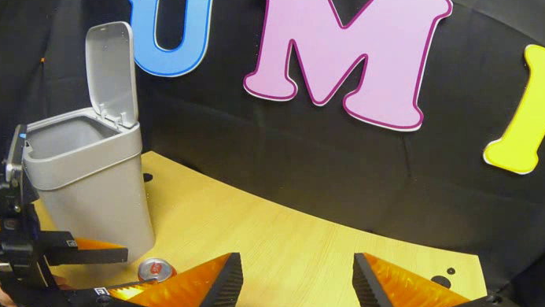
Input: Please tell me the depth of the point at x=258, y=192 as seen from the camera.
a) 68 centimetres
b) 250 centimetres
c) 130 centimetres
Output: a) 68 centimetres
Input: The point at x=469, y=216 and the point at x=211, y=203: which is further from the camera?
a) the point at x=469, y=216
b) the point at x=211, y=203
Output: b) the point at x=211, y=203
Input: The point at x=429, y=138 or the point at x=170, y=219, which one's closer?
a) the point at x=170, y=219
b) the point at x=429, y=138
Output: b) the point at x=429, y=138
Input: How far into the scene is the point at x=266, y=148, counting from the camera?
a) 27 centimetres
b) 58 centimetres
c) 6 centimetres
d) 13 centimetres
Output: b) 58 centimetres
Input: From where this photo was taken, how far away is the point at x=480, y=155?
a) 36 centimetres
b) 25 centimetres
Output: a) 36 centimetres
Input: I need the actual distance from the point at x=170, y=219 to the point at x=258, y=192, not the on-screen one.
a) 46 centimetres
b) 25 centimetres
Output: b) 25 centimetres
Input: Distance from the point at x=469, y=216 to the point at x=429, y=138?
a) 42 centimetres
b) 15 centimetres
c) 25 centimetres
d) 72 centimetres
Output: c) 25 centimetres
Input: how far the point at x=266, y=148 from the point at x=480, y=155
a) 47 centimetres
b) 95 centimetres
Output: a) 47 centimetres
